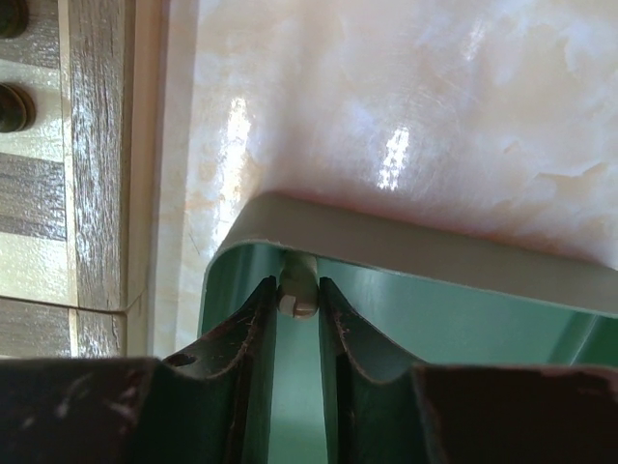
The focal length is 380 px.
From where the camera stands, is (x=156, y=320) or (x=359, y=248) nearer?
(x=359, y=248)

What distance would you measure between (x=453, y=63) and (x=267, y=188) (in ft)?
0.287

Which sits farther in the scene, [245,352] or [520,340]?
[520,340]

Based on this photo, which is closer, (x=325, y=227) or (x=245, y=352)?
(x=245, y=352)

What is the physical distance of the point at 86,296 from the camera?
0.484 feet

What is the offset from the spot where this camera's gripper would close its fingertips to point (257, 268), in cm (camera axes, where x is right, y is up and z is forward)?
(-2.0, 0.5, 2.3)

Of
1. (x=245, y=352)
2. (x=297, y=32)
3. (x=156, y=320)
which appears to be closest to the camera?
(x=245, y=352)

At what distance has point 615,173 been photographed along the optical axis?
0.524 ft

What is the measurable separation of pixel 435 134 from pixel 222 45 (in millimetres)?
90

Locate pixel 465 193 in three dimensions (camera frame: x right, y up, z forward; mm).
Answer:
(67, 18, 162)

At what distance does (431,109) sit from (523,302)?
0.104m

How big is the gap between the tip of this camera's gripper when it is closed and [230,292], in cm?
3.7

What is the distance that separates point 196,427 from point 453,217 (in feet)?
0.483

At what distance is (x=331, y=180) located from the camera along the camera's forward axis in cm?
15.9

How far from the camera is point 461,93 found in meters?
0.148

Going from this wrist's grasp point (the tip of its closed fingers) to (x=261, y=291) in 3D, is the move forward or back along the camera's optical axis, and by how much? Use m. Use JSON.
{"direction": "back", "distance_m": 0.026}

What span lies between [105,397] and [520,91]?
0.169 meters

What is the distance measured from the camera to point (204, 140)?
153mm

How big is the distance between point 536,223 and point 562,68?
0.064m

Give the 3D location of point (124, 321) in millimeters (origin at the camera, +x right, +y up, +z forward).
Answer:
(-76, -35, 154)

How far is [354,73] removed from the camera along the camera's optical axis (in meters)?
0.145

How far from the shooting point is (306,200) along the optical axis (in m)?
0.161

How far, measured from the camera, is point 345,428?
0.214 ft

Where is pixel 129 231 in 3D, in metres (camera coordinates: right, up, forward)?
(-0.068, 0.001, 0.142)

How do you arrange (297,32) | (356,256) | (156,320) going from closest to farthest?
(356,256) → (297,32) → (156,320)

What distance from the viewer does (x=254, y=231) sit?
11.1 cm

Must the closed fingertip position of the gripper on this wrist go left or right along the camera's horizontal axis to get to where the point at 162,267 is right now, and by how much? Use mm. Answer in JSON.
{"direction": "left", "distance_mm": 63}
